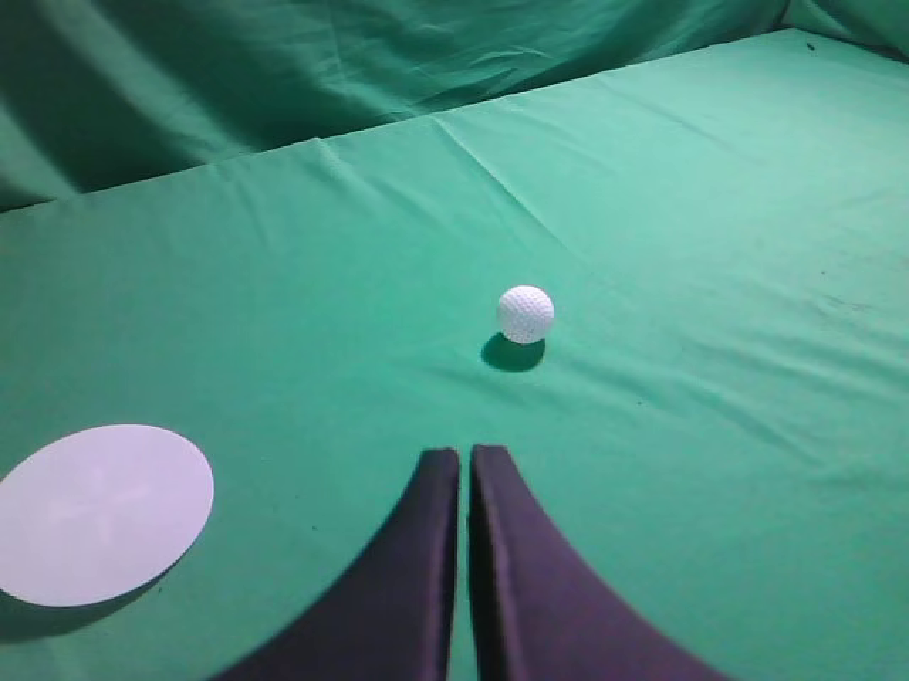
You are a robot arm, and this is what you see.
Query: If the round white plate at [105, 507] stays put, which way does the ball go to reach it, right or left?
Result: left
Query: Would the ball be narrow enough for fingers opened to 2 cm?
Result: nope
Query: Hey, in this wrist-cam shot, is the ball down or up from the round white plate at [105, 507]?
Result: up
